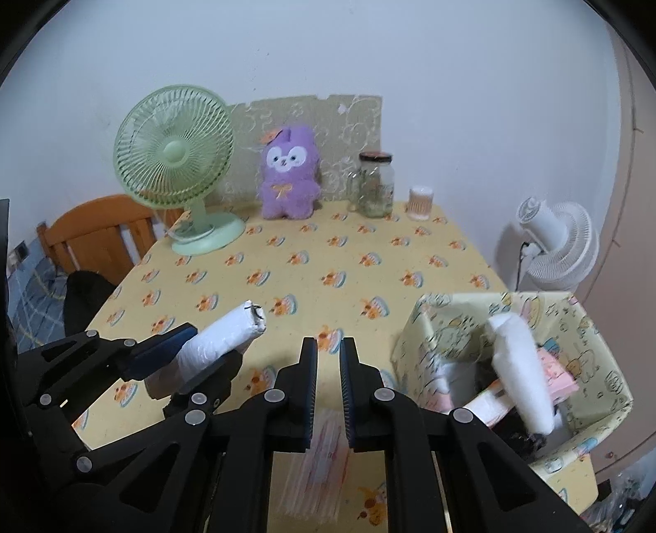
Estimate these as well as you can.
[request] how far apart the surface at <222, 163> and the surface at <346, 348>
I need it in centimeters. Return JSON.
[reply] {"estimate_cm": 41.2}
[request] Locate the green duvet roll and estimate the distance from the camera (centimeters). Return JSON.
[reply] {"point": null, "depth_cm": null}
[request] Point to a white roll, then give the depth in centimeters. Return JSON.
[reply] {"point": [519, 369], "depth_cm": 10.9}
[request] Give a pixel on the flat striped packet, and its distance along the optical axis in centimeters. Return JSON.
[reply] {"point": [316, 464], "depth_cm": 16.5}
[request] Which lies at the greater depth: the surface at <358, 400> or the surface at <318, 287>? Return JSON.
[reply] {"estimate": "surface at <318, 287>"}
